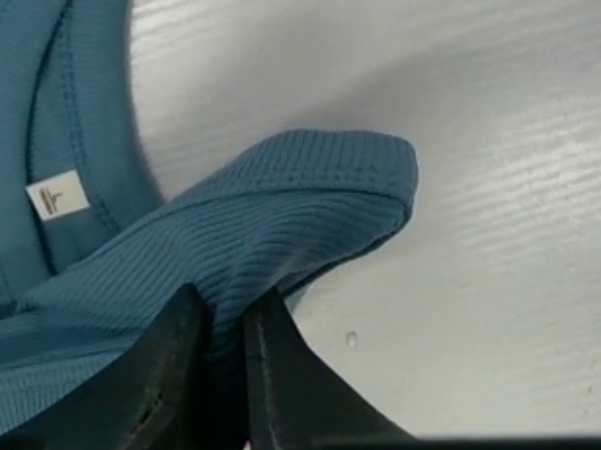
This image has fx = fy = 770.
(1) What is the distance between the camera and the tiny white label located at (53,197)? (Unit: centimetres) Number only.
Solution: 20.9
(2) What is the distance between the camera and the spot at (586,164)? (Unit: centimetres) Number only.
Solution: 20.0
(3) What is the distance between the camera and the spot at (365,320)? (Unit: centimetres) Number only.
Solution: 21.9
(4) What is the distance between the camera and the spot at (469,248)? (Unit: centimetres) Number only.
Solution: 20.9
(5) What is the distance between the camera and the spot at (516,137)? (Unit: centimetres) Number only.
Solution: 19.9
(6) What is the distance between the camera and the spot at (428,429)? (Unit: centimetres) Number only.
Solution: 22.9
